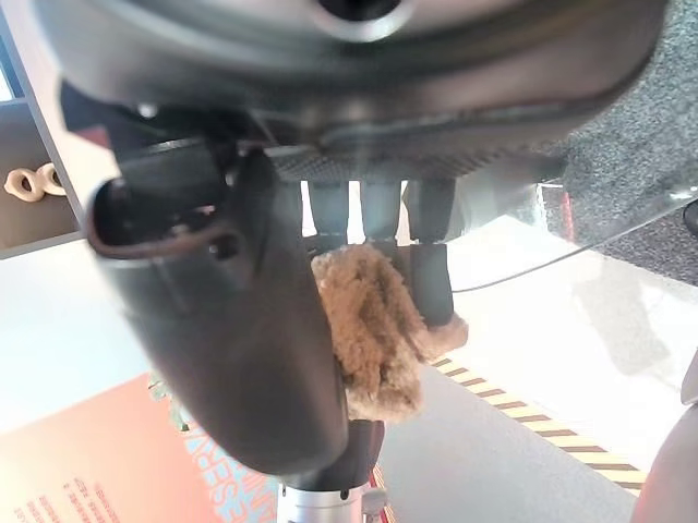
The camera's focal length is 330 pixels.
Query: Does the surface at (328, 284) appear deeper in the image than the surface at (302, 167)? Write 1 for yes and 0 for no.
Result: 1
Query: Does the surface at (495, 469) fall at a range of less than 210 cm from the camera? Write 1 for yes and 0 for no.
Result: 1
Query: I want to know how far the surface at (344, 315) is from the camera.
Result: 10.8 cm
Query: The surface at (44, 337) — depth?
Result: 135.9 cm
